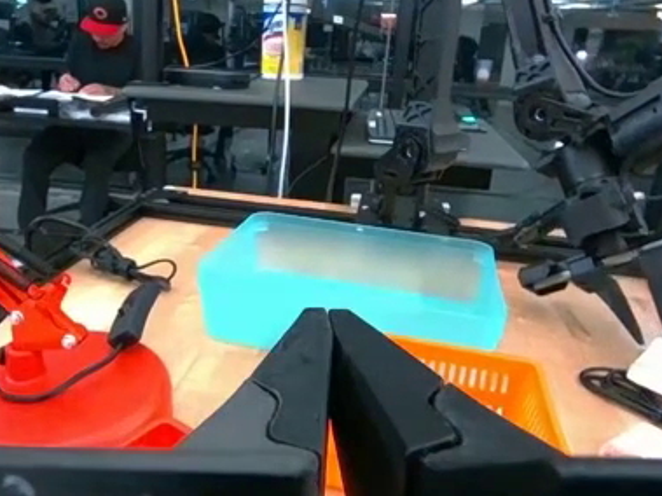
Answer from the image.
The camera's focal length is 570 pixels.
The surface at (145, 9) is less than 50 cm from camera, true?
No.
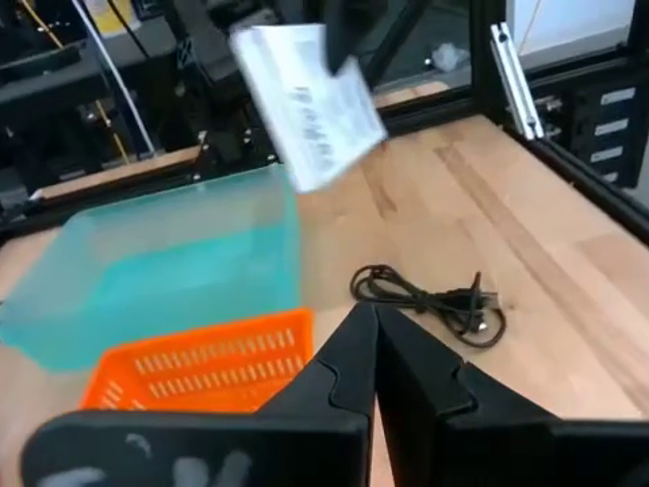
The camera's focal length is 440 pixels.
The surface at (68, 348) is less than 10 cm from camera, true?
No.
